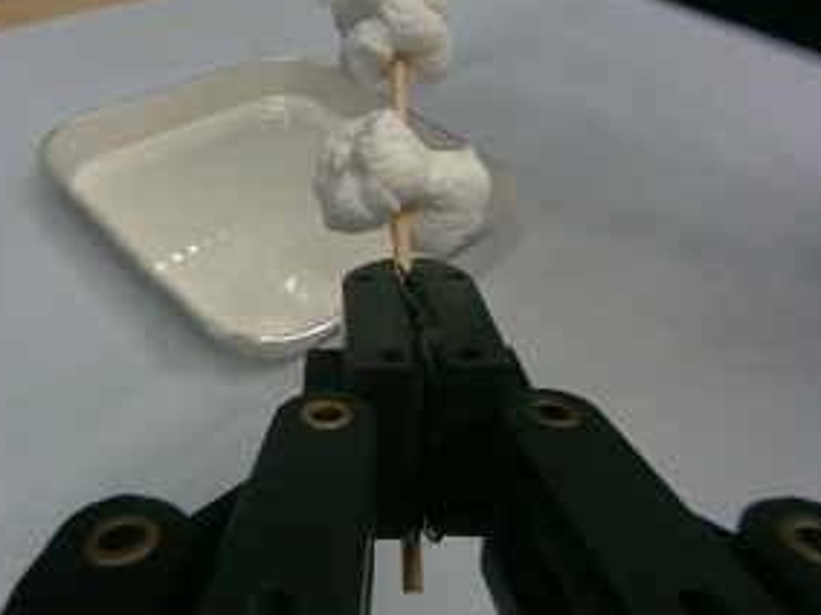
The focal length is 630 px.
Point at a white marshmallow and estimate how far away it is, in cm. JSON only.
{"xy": [387, 4], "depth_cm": 14.5}
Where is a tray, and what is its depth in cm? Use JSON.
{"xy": [187, 163], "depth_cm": 27.6}
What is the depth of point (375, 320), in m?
0.09
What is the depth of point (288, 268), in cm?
23.8
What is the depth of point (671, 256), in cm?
27.0
